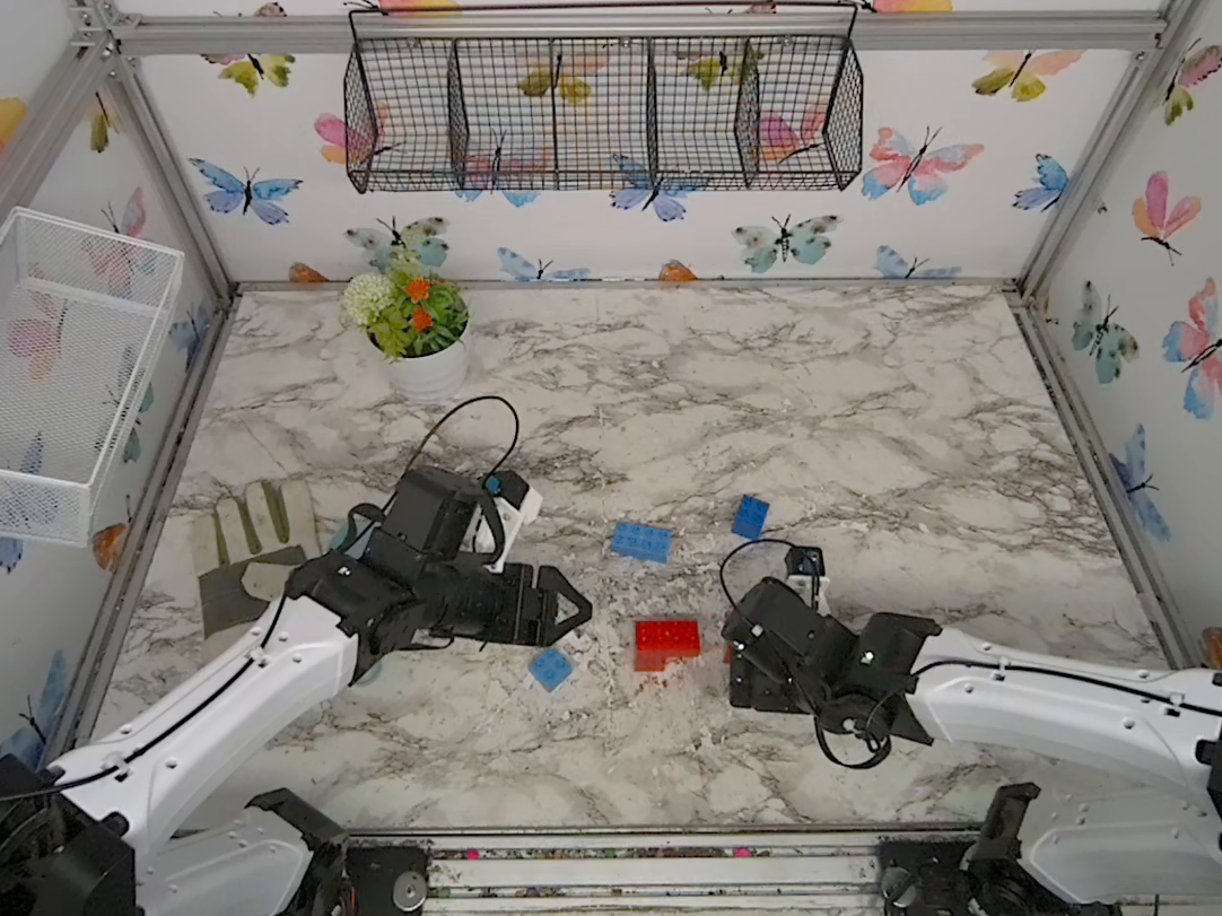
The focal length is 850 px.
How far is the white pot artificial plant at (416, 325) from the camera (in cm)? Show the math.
Edge pixels: (374, 353), (457, 297)
Actual span ≈ 11.5 cm
Span in the image = √((457 − 374)² + (353 − 297)²) = 100 px
Depth = focal length × actual span / span in the image = 850 × 11.5 / 100 = 97.8 cm
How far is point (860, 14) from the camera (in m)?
0.932
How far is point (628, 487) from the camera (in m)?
1.028
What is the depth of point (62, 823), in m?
0.433
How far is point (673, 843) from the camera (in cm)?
78.5
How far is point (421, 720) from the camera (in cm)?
85.3
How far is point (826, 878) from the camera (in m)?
0.768
